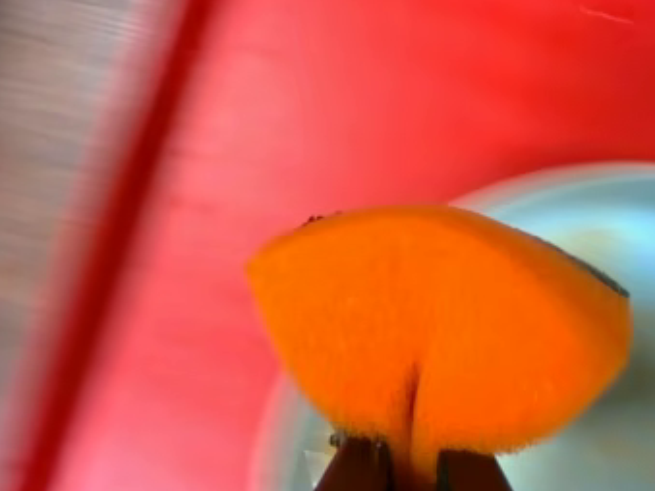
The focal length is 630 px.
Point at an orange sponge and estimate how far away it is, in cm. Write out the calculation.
Position in the image: (449, 331)
Edges: (308, 398), (558, 252)
Span in the image = sqrt((558 - 308)^2 + (398 - 252)^2) = 290 px
Physical span ≈ 4.3 cm
Distance = focal length * physical span / span in the image = 630 * 4.3 / 290 = 9.3 cm
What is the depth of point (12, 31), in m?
0.192
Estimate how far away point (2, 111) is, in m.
0.192
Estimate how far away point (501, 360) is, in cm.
8.5
